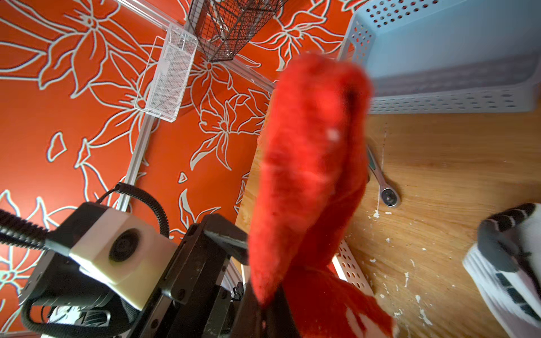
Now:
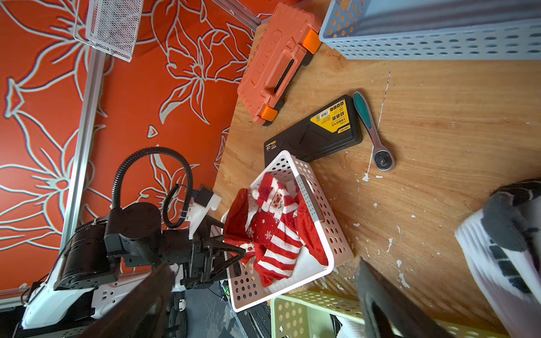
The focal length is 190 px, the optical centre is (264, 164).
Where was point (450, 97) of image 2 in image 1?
[438, 142]
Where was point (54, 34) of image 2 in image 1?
[120, 105]
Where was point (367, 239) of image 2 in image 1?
[384, 275]
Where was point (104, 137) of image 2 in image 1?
[144, 182]
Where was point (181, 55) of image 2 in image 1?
[211, 115]
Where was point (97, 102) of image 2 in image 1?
[143, 154]
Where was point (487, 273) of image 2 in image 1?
[499, 301]
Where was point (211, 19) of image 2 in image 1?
[236, 86]
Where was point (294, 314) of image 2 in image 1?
out of view
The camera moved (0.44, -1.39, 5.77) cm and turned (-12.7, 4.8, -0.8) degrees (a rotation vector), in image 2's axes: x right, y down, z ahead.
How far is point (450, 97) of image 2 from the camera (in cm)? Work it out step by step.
In image 1: (438, 142)
Lens distortion: small
With the camera's turn undone = (438, 142) rotated by (12.7, -4.8, 0.8) degrees = (419, 103)
Disparity in x = 419 − 450 = -31 px
Pixels from centre = 419 − 264 = 155 px
Depth = (focal length × move right − pixels from centre × move ahead) / disparity = (190 × 0.44 − 155 × 5.77) / (-31) = (83.6 − 894.35) / (-31) = -810.75 / (-31) = 26.2 cm
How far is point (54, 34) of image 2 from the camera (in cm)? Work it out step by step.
In image 1: (120, 105)
Lens distortion: small, but non-square pixels can throw off triangulation
Depth by eye ≈ 47.9 cm
